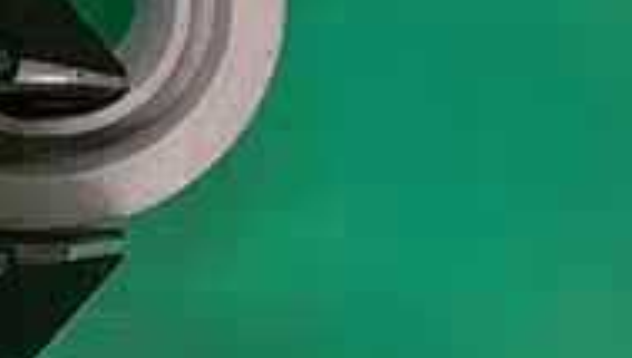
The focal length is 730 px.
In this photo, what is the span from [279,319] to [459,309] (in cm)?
8.8

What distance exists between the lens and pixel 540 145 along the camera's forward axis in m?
0.33

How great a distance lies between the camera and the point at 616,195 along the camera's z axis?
355 mm

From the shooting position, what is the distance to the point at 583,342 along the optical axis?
36.4 centimetres

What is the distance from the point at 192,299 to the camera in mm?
268

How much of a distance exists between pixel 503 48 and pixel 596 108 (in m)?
0.07

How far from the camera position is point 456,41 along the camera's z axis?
11.66 inches

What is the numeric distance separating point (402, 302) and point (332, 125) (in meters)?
0.09

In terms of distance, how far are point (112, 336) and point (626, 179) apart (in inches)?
10.01

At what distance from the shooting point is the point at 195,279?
26.7 cm

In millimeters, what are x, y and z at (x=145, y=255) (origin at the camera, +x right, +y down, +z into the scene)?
(-57, 26, 258)

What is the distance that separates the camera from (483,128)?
1.018 ft

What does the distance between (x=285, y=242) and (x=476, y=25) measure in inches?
4.74

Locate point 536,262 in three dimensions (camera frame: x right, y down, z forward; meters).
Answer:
(0.107, 0.040, 0.339)

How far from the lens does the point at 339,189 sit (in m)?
0.28

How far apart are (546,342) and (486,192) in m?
0.09

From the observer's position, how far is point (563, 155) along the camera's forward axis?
33.4 cm

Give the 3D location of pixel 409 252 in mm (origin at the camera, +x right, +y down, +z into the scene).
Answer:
(40, 31, 306)

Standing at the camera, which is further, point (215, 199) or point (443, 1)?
point (443, 1)
